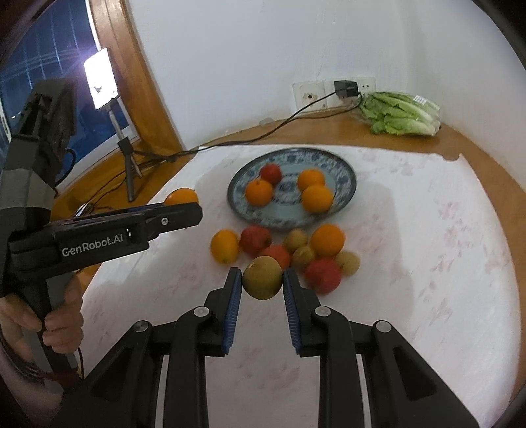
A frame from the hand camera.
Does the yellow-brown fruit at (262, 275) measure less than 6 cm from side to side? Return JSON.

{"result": true}

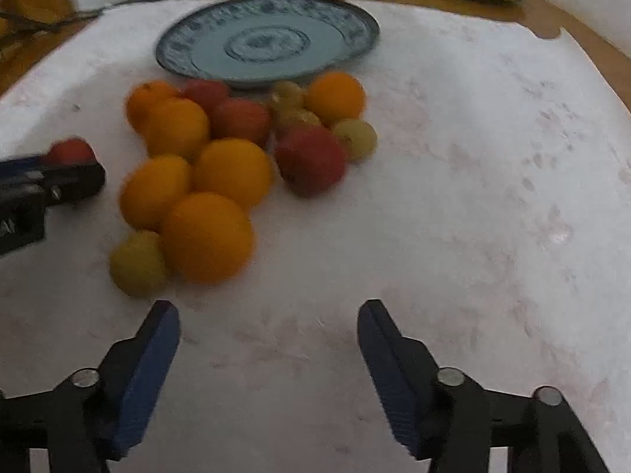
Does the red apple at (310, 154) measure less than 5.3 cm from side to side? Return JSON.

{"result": true}

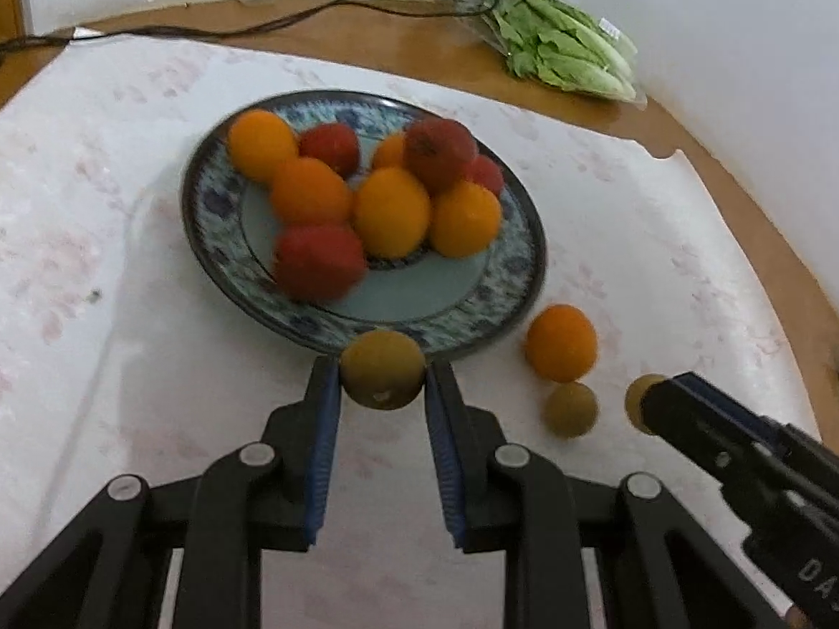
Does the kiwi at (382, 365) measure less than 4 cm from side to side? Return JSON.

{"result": true}

